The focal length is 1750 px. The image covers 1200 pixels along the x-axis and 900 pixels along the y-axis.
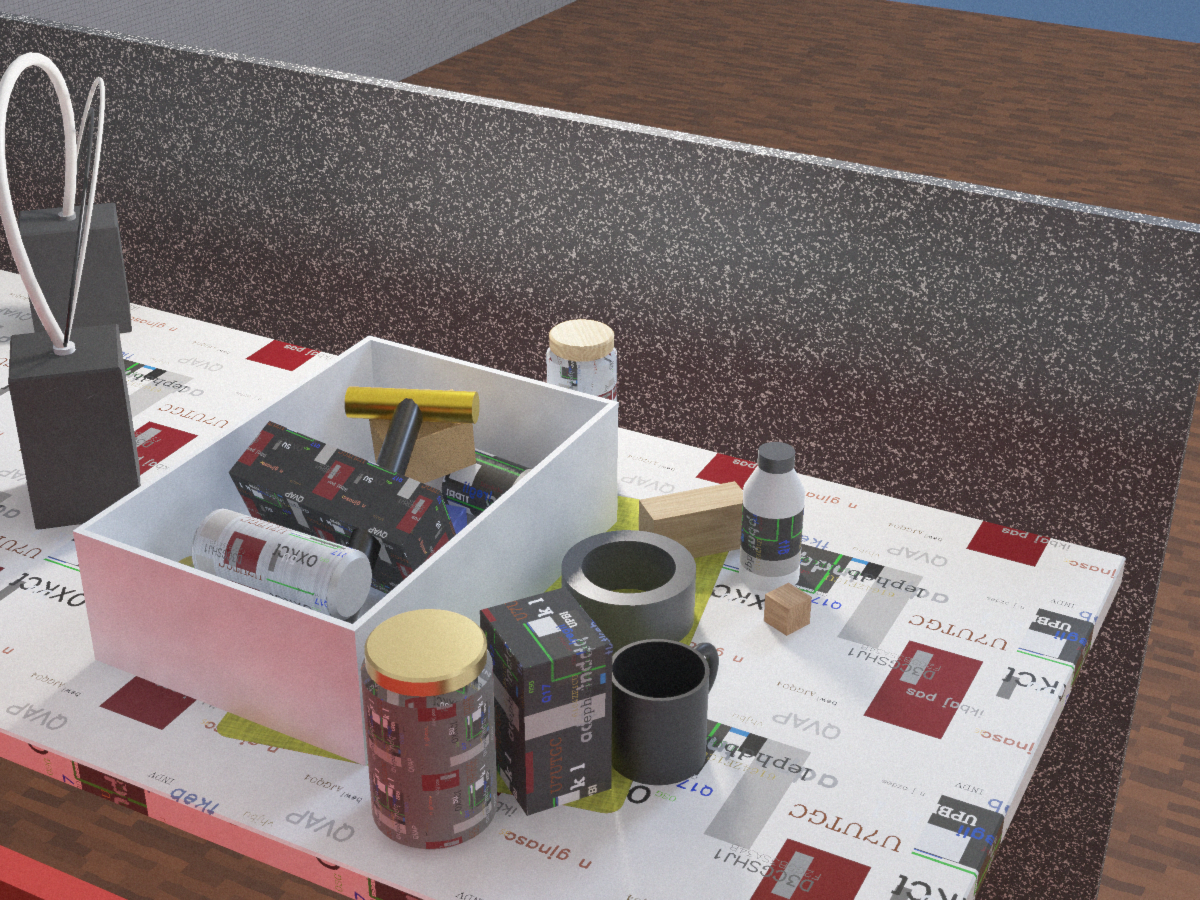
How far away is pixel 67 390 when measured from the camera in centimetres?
147.9

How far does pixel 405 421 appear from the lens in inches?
56.64

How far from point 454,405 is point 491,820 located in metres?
0.38

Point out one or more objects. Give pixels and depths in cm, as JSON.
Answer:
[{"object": "block", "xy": [787, 609], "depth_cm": 139.3}, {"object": "mug", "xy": [661, 724], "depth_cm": 122.0}]

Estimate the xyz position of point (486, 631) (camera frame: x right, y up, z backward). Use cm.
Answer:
(-7.9, -12.6, -121.0)

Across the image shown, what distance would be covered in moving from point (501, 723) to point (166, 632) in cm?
27.6

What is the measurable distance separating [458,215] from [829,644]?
0.74 m

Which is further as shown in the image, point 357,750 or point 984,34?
point 984,34

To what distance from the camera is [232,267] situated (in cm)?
209.6

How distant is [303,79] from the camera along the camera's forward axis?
1919 mm

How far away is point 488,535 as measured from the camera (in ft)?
4.41

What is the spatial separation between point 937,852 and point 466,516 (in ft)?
1.74

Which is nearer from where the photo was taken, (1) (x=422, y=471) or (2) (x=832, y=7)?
(1) (x=422, y=471)

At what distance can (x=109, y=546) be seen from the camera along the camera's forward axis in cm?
130.0

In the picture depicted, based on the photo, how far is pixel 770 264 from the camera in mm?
1750

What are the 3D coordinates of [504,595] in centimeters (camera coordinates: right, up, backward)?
(-7.6, -11.6, -139.4)

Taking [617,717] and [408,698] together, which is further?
[617,717]

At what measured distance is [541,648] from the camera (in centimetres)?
117.5
